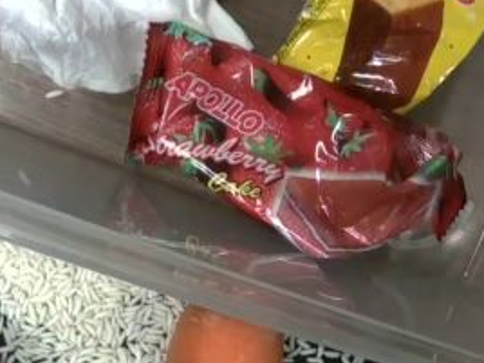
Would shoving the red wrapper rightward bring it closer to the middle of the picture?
no
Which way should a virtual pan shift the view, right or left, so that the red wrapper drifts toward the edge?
left
